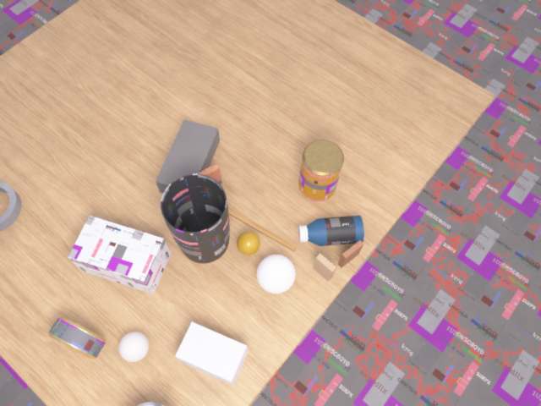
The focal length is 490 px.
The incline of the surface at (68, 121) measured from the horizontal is 0°.
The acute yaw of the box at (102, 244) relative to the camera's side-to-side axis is 18°.
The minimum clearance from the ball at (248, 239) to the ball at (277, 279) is 2.4 cm.
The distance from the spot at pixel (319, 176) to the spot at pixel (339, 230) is 10.2 cm.
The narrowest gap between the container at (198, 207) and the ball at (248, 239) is 1.4 cm.
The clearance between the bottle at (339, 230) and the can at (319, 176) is 4.7 cm.
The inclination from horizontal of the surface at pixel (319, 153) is 0°.
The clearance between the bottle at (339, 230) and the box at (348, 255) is 0.7 cm.
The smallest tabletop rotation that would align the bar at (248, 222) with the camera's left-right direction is 31°.
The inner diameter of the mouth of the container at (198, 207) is 9.9 cm.
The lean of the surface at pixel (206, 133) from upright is 90°.
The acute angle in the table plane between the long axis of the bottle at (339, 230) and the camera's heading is 83°.
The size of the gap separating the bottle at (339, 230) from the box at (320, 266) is 2.7 cm.
